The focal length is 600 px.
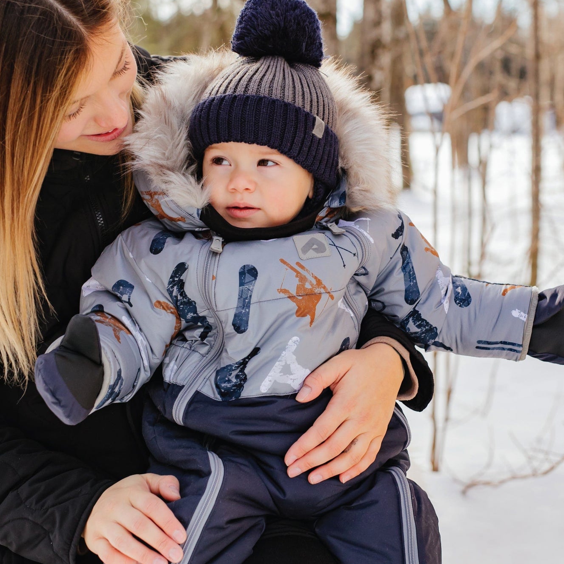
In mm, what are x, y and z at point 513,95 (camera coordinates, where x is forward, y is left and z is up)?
(2722, -1065, 856)

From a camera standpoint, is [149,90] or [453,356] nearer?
[149,90]

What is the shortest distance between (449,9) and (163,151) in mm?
1629

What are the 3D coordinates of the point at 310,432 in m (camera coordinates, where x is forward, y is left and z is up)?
(1.25, -0.06, -0.31)

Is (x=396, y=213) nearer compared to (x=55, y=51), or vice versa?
(x=55, y=51)

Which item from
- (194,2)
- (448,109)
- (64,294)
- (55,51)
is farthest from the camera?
(194,2)

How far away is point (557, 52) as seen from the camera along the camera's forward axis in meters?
9.52

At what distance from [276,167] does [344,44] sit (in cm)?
1548

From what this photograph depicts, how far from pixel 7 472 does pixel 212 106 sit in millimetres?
918

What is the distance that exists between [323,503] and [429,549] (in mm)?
234

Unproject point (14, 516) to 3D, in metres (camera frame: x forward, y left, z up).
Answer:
(1.22, 0.54, -0.48)

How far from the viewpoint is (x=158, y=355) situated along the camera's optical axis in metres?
1.33

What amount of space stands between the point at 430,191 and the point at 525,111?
1013cm

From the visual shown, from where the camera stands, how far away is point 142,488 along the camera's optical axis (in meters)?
1.20

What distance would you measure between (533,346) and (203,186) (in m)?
0.86

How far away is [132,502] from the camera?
3.80 feet

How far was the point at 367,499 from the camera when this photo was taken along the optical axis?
1.25 metres

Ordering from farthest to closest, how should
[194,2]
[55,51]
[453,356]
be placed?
[194,2]
[453,356]
[55,51]

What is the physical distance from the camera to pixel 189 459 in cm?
126

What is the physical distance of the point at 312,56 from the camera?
1.51 m

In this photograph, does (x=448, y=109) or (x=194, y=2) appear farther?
(x=194, y=2)

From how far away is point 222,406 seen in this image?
128 cm

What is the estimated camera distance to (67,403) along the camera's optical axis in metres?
1.06
